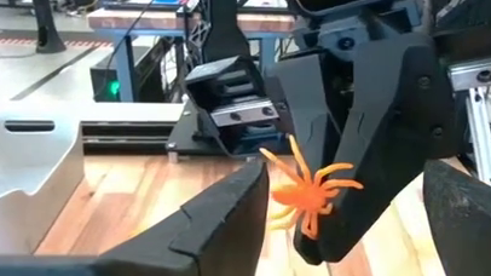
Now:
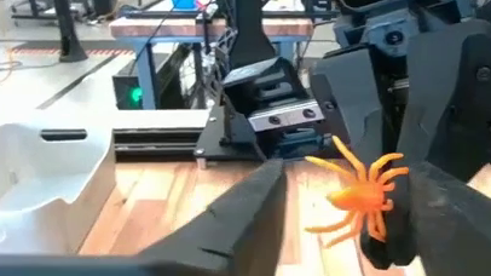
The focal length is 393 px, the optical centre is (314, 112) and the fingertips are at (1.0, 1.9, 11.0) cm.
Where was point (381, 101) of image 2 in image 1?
[328, 104]
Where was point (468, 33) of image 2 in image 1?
[409, 44]
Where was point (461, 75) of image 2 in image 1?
[401, 83]
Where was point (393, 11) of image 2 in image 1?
[345, 18]
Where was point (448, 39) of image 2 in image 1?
[390, 49]
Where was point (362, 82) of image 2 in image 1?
[311, 86]
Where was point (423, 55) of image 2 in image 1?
[368, 62]
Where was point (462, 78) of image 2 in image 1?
[402, 86]
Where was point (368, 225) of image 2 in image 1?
[302, 223]
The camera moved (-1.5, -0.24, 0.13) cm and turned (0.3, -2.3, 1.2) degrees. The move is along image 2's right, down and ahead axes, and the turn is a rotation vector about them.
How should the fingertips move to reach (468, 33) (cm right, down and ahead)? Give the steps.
In image 1: (409, 44)
Lens distortion: small
Corrected for the turn = (409, 44) rotated by (-0.3, 2.3, -1.2) degrees = (424, 43)
Shift in x = 424 - 468 = -44 px
Pixels from centre = 424 - 314 = 110 px
Depth = (focal length × move right - pixels from centre × move ahead) / shift = (393 × (-1.5) - 110 × 0.13) / (-44) = (-589.5 - 14.3) / (-44) = -603.8 / (-44) = 13.7 cm
Right of the camera = (x - centre x) × depth / focal length = (468 - 314) × 13.7 / 393 = 5.4 cm
Down from the camera = (y - centre y) × depth / focal length = (33 - 112) × 13.7 / 393 = -2.8 cm
Offset = (right, down, depth) - fingertips = (5.4, -2.8, 13.7) - (1.0, 1.9, 11.0) = (4.4, -4.7, 2.7) cm
Would the fingertips close on that exact spot? no
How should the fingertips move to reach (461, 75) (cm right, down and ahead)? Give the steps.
In image 1: (401, 83)
Lens distortion: small
Corrected for the turn = (401, 83) rotated by (-0.3, 2.3, -1.2) degrees = (417, 83)
Shift in x = 417 - 461 = -44 px
Pixels from centre = 417 - 314 = 103 px
Depth = (focal length × move right - pixels from centre × move ahead) / shift = (393 × (-1.5) - 103 × 0.13) / (-44) = (-589.5 - 13.39) / (-44) = -602.89 / (-44) = 13.7 cm
Right of the camera = (x - centre x) × depth / focal length = (461 - 314) × 13.7 / 393 = 5.1 cm
Down from the camera = (y - centre y) × depth / focal length = (75 - 112) × 13.7 / 393 = -1.3 cm
Offset = (right, down, depth) - fingertips = (5.1, -1.3, 13.7) - (1.0, 1.9, 11.0) = (4.1, -3.2, 2.7) cm
Would the fingertips close on that exact spot? no
